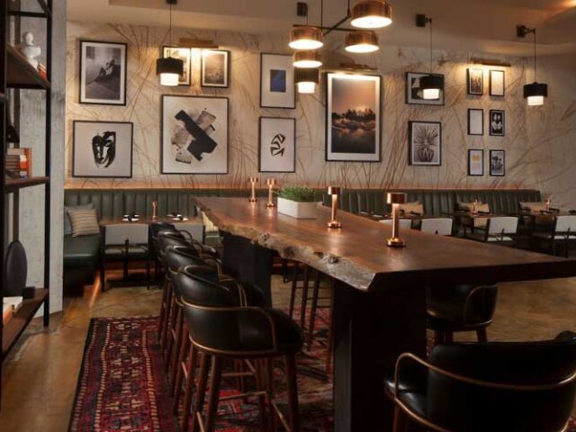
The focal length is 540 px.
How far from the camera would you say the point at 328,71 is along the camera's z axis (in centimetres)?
820

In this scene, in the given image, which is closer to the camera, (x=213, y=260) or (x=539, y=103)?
(x=213, y=260)

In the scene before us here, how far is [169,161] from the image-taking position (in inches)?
302

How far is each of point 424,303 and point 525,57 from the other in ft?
28.1

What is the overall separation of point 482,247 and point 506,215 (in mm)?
6706

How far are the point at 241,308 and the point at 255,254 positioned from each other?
1.75 m

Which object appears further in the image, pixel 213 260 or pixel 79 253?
pixel 79 253

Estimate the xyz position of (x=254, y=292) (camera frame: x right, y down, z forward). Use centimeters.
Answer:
(-18, 41, 292)

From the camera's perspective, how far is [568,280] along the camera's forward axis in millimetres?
6732

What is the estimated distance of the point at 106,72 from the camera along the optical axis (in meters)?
7.37

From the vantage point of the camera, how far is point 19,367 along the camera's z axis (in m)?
3.50

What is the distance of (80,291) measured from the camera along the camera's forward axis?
5.63 meters

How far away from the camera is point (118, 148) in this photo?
7462 mm

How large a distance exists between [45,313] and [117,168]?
11.3ft

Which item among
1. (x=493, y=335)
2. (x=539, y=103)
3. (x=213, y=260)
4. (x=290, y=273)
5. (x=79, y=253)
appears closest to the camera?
(x=213, y=260)

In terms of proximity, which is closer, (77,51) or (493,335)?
(493,335)

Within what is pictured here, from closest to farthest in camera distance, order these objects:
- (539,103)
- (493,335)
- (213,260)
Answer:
(213,260)
(493,335)
(539,103)

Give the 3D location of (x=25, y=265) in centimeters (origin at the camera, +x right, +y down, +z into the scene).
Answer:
(-190, 36, 392)

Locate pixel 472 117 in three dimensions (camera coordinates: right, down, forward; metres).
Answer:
(3.07, -1.64, 9.08)

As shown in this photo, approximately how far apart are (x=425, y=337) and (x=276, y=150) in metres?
6.25

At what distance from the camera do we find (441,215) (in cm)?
830

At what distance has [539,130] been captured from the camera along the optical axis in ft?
30.9

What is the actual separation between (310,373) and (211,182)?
4823 millimetres
